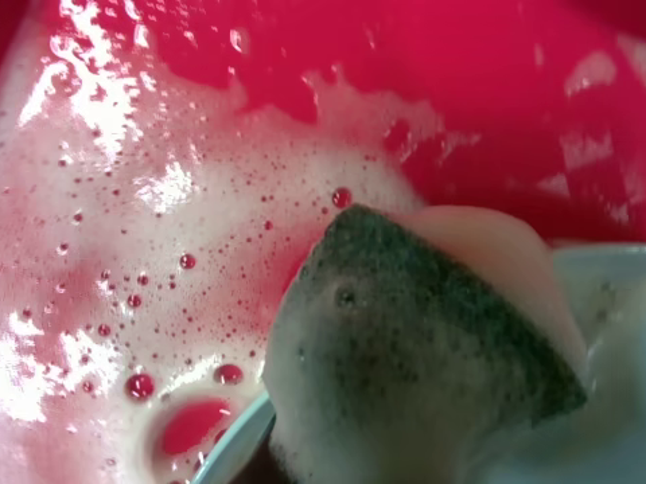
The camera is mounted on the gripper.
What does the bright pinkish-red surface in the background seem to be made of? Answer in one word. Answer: Plastic
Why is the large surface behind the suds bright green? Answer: It isn't green; the surface behind the suds is a bright pinkish red.
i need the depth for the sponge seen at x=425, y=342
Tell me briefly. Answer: About 0.074 m.
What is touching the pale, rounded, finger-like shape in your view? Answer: A dark scrubbing pad covered in soap suds is against it.
